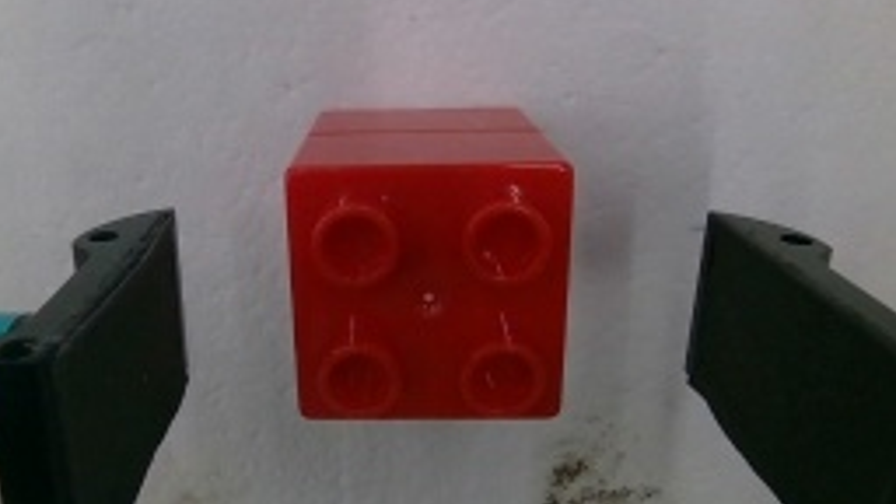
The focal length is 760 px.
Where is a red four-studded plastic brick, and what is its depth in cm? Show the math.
Location: (428, 190)
Edges: (292, 264), (568, 264)
Span in pixels = 568 - 292 = 276 px
Physical span ≈ 2.9 cm
Depth = focal length × physical span / span in pixels = 760 × 2.9 / 276 = 8.0 cm
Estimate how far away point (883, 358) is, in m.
0.069
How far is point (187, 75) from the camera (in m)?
0.116
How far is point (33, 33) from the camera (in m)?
0.116
